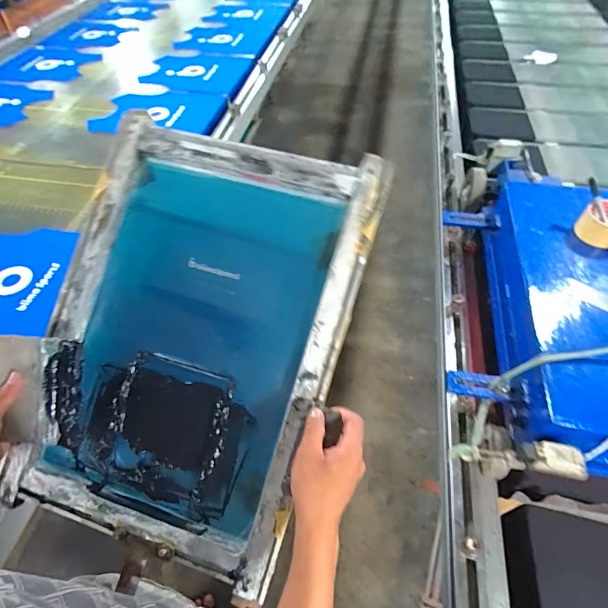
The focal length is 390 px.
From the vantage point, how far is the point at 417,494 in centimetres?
135.3

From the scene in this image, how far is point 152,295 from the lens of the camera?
57.1cm

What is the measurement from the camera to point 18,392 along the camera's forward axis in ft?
1.55

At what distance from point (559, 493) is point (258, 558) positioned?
1.712ft

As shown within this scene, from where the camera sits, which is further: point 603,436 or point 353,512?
point 353,512

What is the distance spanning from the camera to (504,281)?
817mm

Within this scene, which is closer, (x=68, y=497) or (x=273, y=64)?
(x=68, y=497)

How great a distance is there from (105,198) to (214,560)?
0.53 m

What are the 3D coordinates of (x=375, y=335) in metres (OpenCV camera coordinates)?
(0.329, 0.152, 1.849)

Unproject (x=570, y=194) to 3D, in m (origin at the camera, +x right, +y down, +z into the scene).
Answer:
(0.564, -0.228, 0.883)

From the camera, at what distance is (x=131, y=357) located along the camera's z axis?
56.3cm

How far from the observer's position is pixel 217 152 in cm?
57.5

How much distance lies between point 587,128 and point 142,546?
1.82 meters

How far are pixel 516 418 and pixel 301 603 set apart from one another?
45.3cm

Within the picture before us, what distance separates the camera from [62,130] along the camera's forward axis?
1.60m

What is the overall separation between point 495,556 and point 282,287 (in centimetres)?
50.8

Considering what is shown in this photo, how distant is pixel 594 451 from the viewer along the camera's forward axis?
1.790 ft

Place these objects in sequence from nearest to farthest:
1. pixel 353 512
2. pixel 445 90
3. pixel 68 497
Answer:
pixel 68 497, pixel 353 512, pixel 445 90

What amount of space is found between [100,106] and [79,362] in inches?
67.15

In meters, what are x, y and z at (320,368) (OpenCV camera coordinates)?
(0.020, 0.084, 0.501)

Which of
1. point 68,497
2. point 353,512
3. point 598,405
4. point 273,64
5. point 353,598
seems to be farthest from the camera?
point 273,64

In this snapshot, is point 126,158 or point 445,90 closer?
point 126,158

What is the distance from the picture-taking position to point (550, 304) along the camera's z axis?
0.71m
